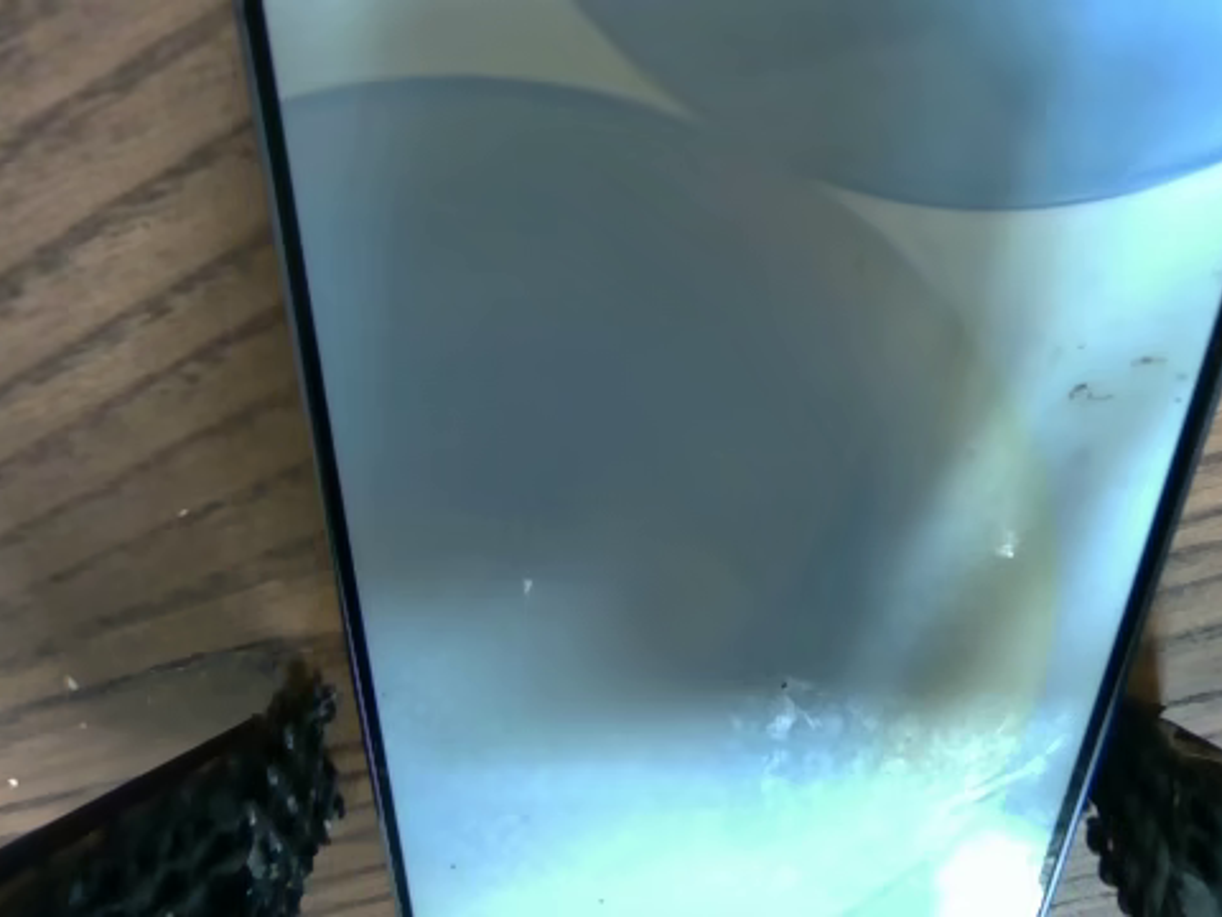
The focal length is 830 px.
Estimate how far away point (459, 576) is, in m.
0.080
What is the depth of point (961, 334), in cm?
7.0
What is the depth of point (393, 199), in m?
0.066
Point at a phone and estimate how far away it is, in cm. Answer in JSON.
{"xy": [775, 271], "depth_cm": 6.8}
